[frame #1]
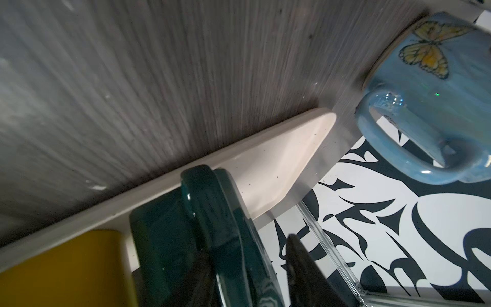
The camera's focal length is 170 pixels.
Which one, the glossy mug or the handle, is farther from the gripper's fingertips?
The glossy mug.
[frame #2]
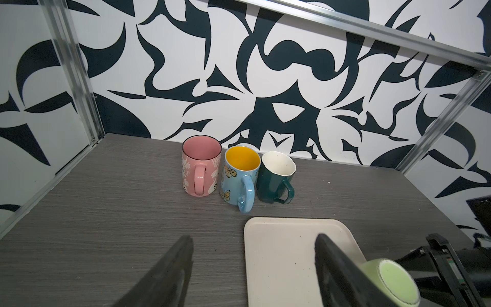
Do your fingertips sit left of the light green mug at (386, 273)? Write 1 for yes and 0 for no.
1
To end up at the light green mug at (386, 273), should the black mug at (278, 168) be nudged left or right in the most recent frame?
Right.
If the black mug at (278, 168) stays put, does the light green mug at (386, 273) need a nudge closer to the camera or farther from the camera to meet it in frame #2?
Farther.
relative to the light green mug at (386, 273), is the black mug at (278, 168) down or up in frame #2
Up.
